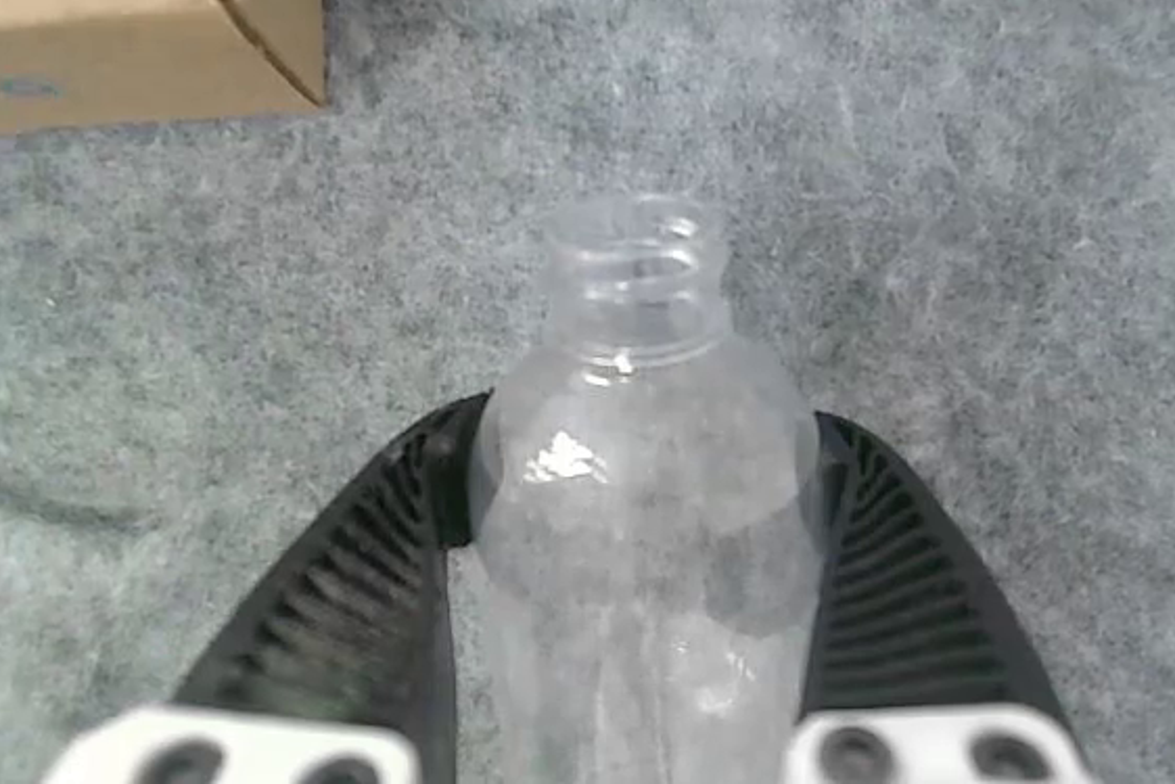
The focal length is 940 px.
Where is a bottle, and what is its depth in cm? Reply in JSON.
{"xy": [649, 506], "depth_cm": 12.8}
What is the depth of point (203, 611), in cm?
17.2
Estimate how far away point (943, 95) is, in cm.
20.1
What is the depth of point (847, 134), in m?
0.20
